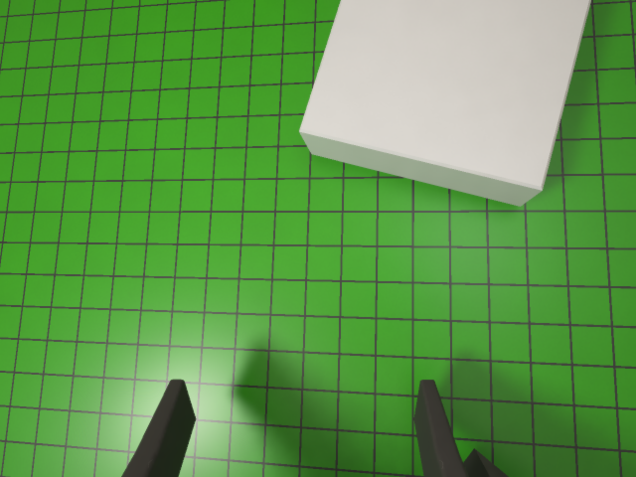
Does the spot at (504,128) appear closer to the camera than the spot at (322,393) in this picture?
Yes.
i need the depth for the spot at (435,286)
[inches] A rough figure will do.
6 inches.
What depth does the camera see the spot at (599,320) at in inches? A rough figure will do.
5 inches.
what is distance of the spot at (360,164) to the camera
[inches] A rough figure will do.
6 inches.
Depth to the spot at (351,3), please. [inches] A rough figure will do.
6 inches.
